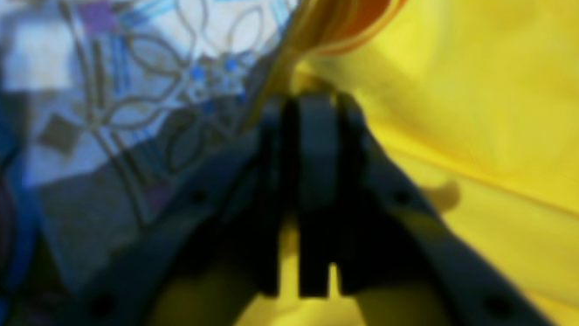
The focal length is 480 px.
In this image, the depth of pixel 392,106 is roughly 13 cm.
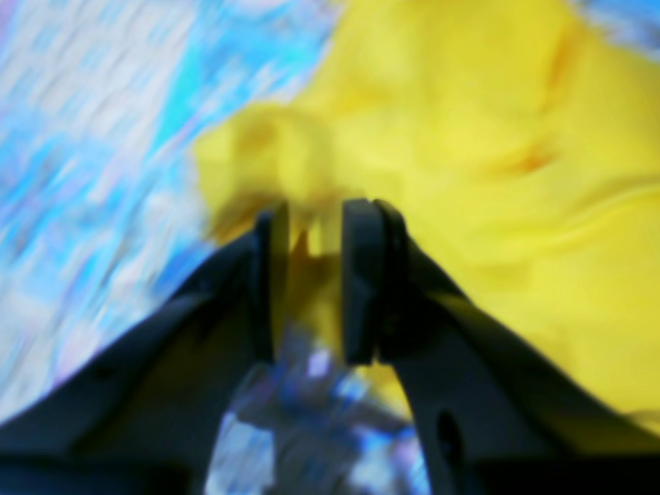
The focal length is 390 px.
In this image, the depth of pixel 86,145 is roughly 19 cm.
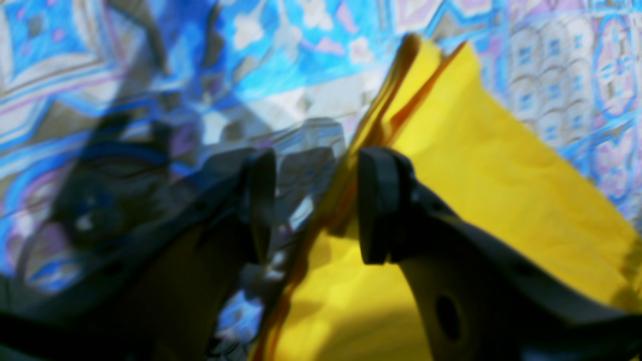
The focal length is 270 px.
In this image, the depth of pixel 247,135 is roughly 12 cm.
